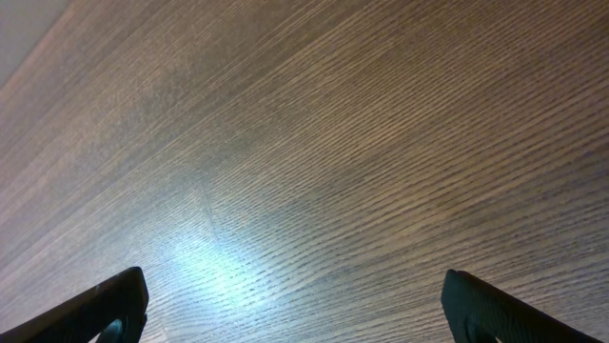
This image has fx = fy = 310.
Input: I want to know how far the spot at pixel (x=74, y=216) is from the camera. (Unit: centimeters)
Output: ~30.2 cm
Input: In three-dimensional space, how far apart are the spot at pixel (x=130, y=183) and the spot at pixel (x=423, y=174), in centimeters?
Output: ~24.1 cm
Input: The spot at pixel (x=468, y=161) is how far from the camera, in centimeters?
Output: ~15.8 cm
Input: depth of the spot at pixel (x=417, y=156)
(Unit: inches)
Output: ~6.7 in
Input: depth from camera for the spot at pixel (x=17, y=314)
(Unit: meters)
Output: ~0.328 m
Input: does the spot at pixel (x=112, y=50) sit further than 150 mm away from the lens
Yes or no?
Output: Yes
